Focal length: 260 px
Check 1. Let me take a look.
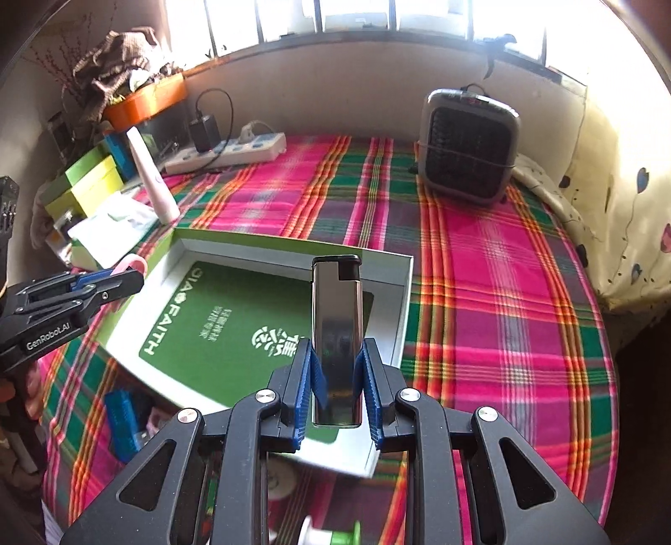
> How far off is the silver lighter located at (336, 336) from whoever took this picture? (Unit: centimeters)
10.7
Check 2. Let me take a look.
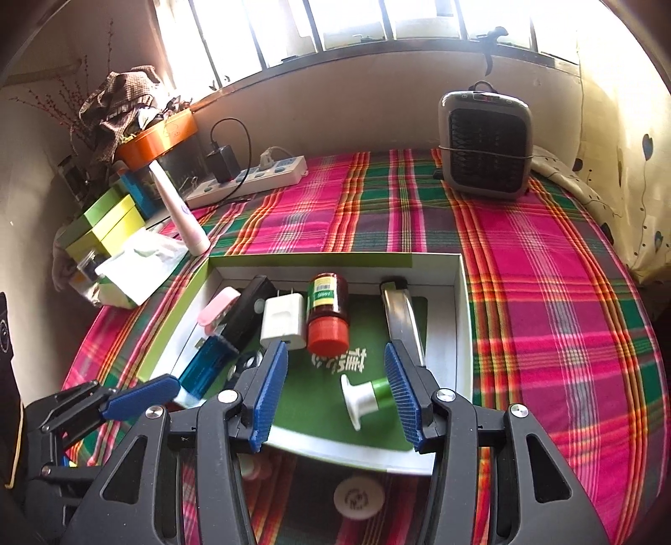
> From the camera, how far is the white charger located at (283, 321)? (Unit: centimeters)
18.8
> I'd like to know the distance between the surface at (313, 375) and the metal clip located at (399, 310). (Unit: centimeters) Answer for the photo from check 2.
7.7
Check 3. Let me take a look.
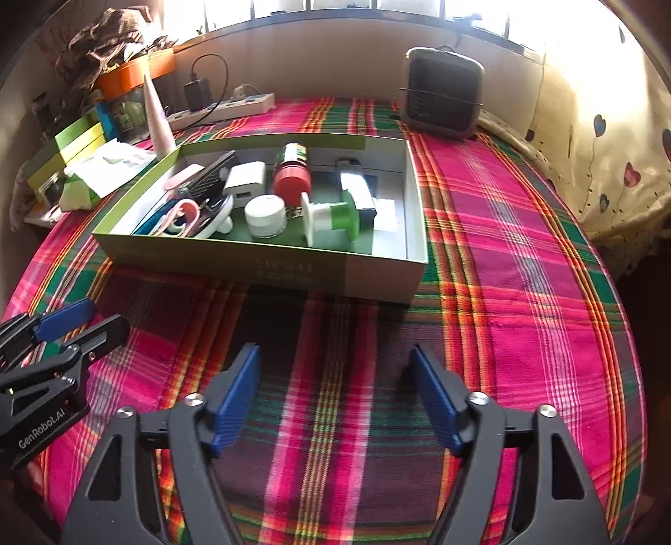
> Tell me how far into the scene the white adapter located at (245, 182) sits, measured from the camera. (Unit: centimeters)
18.0
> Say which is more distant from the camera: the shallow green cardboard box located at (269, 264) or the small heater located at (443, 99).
small heater
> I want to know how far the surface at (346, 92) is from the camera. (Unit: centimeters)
45.0
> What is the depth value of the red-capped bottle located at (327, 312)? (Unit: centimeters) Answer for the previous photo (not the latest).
17.3
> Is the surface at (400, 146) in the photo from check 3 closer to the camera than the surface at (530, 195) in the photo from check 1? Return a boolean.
true
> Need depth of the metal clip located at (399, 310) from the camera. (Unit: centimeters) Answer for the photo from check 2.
18.2
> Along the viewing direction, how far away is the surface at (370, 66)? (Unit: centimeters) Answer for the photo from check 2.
35.2
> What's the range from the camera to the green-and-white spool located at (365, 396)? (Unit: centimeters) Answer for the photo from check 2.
13.1
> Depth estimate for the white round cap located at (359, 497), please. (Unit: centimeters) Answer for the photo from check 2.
10.0
